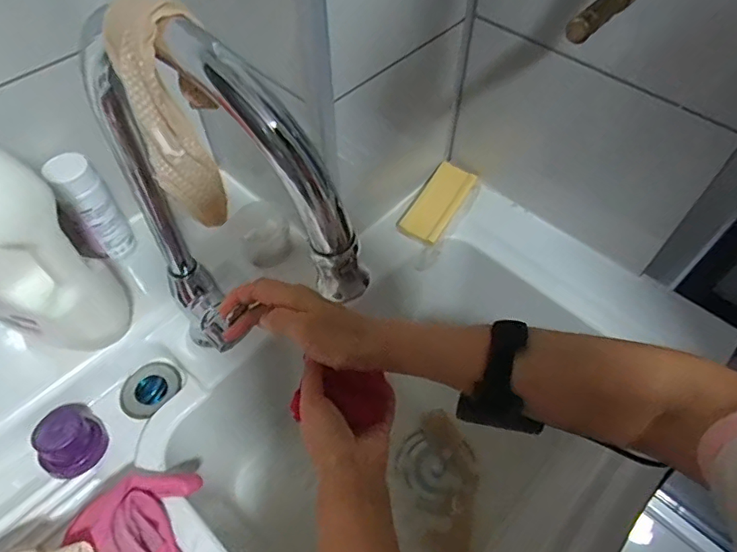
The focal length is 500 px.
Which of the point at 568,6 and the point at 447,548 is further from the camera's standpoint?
the point at 447,548

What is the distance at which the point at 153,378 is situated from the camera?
1.919 feet

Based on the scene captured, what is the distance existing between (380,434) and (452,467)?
0.961 feet

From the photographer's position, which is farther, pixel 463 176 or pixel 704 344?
pixel 463 176

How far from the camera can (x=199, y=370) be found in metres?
0.56

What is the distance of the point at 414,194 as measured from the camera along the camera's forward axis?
2.193 feet

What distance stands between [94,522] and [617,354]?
44.1 centimetres

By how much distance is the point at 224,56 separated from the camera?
0.745 feet

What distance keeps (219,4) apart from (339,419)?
1.329 feet

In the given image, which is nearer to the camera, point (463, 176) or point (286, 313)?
point (286, 313)

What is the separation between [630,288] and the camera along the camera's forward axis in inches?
23.25

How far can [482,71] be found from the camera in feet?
1.88

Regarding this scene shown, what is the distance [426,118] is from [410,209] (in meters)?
0.12

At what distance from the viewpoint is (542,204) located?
681mm

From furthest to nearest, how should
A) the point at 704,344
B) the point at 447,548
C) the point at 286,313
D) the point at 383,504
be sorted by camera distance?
the point at 447,548 > the point at 704,344 > the point at 286,313 > the point at 383,504

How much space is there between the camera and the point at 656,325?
0.57 m

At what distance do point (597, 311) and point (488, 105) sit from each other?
0.922 ft

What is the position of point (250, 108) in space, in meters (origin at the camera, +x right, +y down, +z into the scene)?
(-0.052, -0.075, 0.226)

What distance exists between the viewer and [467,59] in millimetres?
571

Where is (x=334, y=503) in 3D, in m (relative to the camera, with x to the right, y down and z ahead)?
(-0.023, 0.157, 0.350)

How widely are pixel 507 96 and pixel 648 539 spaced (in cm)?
104.4

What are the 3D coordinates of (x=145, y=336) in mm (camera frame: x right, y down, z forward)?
(-248, 67, 572)

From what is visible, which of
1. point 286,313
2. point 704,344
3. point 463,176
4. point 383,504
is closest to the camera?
point 383,504
